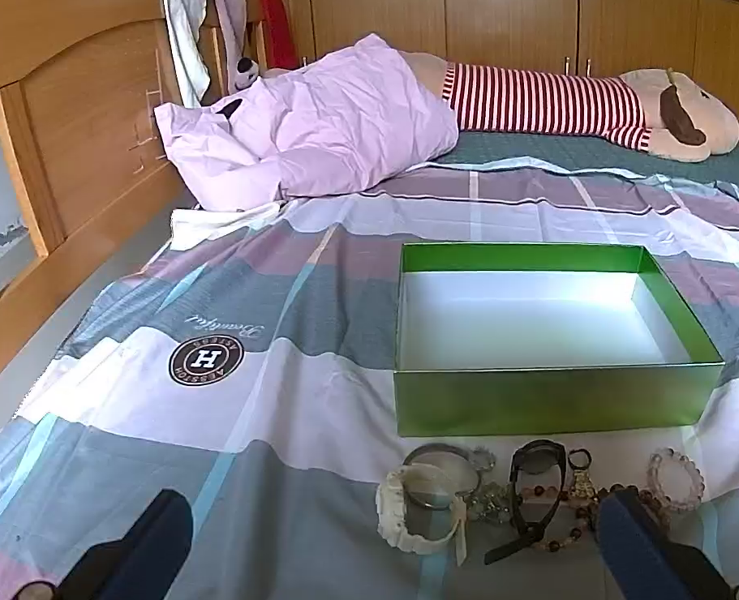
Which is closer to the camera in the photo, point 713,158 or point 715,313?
point 715,313

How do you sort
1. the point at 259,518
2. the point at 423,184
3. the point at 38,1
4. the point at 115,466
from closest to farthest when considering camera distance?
the point at 259,518, the point at 115,466, the point at 38,1, the point at 423,184

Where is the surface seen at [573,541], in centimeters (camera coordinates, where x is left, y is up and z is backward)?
(-14.2, -16.6, -29.8)

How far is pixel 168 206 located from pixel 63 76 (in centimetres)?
31.8

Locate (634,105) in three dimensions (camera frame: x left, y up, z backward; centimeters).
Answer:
(-64.9, 50.4, -105.9)

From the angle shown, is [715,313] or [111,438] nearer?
[111,438]

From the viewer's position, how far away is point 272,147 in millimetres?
828

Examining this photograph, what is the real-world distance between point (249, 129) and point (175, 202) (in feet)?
0.595

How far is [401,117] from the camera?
0.893 m

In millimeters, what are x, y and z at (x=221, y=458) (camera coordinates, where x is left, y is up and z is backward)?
(125, -130, -390)

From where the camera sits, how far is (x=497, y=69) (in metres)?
1.187

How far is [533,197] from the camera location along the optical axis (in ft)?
2.624

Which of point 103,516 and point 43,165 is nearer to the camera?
point 103,516

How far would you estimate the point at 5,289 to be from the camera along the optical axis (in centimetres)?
48.8

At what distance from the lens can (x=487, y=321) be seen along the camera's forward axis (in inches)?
20.42

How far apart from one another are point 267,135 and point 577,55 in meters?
0.974

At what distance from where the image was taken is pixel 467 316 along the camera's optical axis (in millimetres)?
531

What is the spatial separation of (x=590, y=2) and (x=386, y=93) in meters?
0.786

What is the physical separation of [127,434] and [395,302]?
1.042 feet

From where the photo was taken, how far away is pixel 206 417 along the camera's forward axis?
0.434 metres

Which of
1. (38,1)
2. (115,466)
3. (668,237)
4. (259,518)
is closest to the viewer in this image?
(259,518)

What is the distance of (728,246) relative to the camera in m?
0.617

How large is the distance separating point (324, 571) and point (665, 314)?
1.316 feet
